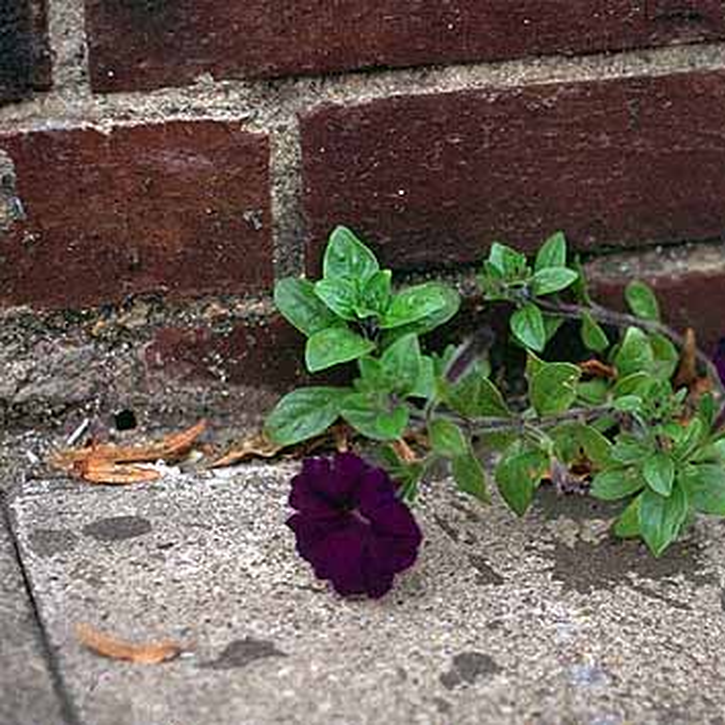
**Determine whether the dark purple flower near 353,525 is wider than 20 millimetres. Answer yes or no.**
yes

**What's the 3D distance the red brick near 652,154 to the plant stem near 623,324 in millimetres? Digits only.**
54

**How far does the plant debris near 125,459 lie from the point of view of this shot in millimetres? Digits only.**
772

**How far does the plant stem near 623,324 lie from the point of view of this shot in millimetres? Digits only.**
803

